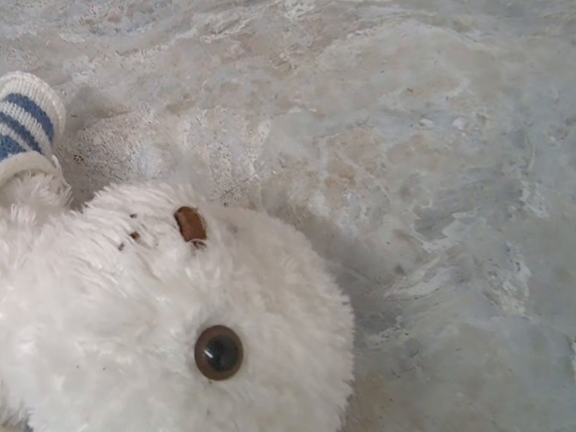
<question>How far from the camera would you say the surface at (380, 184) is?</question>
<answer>about 293 millimeters</answer>
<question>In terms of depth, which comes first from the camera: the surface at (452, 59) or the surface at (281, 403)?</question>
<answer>the surface at (281, 403)</answer>
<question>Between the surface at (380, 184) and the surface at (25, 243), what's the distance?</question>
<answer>about 190 millimeters</answer>
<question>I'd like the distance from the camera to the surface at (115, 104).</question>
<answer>about 293 millimeters</answer>
